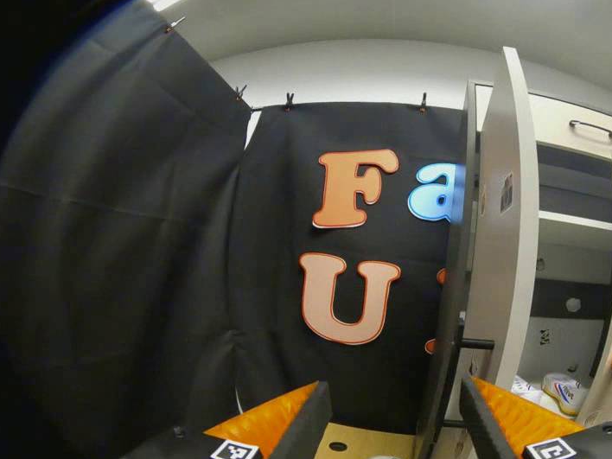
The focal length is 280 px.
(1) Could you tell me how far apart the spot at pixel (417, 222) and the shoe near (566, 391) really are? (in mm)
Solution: 691 millimeters
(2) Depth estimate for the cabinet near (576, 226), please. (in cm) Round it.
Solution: 33 centimeters
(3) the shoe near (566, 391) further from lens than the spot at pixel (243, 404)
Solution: No
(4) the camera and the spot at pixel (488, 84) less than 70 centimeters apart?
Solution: Yes
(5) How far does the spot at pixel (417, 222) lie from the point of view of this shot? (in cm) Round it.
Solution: 79 centimeters
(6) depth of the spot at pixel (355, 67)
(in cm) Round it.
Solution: 118 centimeters
